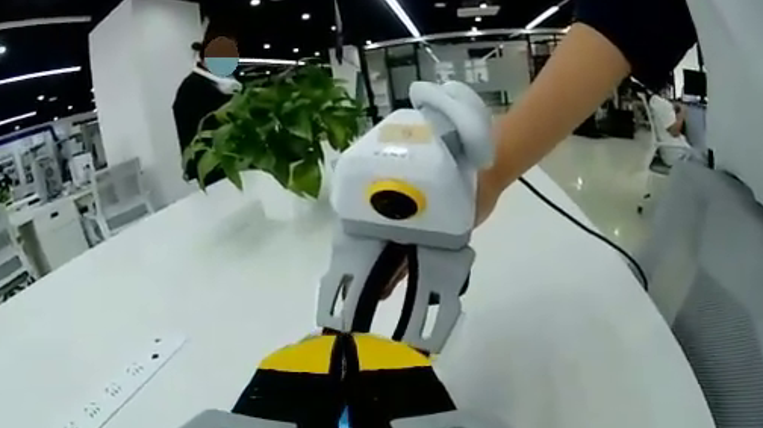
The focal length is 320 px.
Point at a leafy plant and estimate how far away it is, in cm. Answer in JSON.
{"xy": [271, 129], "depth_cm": 58.3}
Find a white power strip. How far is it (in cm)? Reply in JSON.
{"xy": [127, 380], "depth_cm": 25.9}
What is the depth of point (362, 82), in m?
1.940
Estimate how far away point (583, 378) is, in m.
0.183
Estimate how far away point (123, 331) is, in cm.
34.8
